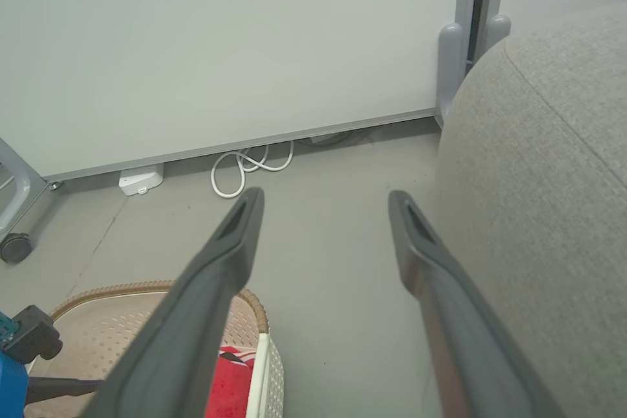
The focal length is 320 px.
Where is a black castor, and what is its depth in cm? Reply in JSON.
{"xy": [14, 248], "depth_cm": 64.3}
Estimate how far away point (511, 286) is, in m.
0.21
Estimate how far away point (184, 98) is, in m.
0.61
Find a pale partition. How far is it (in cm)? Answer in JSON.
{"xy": [208, 48], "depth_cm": 54.8}
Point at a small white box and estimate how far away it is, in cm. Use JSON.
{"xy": [141, 179], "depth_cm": 74.3}
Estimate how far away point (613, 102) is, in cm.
17.2
